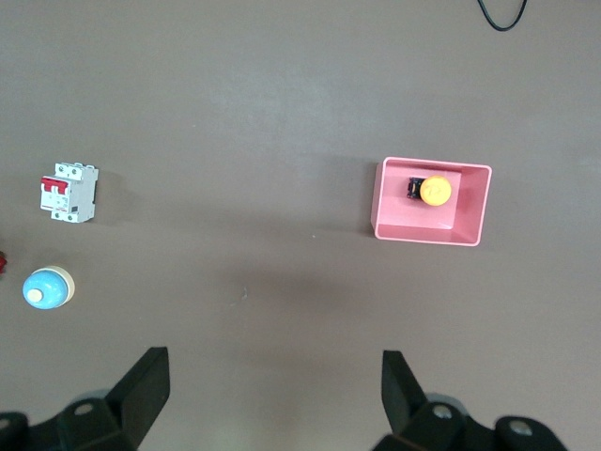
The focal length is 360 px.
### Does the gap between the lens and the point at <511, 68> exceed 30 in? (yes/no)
No.

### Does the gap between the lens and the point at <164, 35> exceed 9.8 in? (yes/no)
Yes.

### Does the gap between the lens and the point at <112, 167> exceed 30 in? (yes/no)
No.

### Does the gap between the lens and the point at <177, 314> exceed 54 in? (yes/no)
No.

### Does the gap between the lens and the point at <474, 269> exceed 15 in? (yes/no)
Yes.

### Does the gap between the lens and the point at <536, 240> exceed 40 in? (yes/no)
No.

